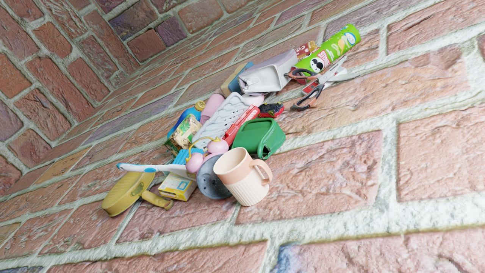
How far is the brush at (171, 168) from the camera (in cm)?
94.7
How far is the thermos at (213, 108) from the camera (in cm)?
127.9
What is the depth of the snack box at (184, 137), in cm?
112.5
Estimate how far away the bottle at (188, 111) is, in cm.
118.5
